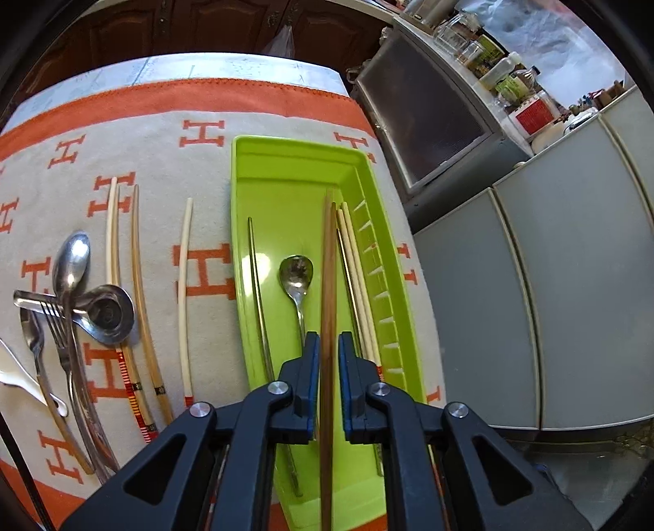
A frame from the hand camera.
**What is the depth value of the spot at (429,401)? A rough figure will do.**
0.21 meters

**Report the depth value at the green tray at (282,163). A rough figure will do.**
0.20 meters

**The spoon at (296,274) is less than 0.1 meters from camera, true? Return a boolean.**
false

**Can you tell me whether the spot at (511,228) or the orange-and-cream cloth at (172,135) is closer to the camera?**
the orange-and-cream cloth at (172,135)

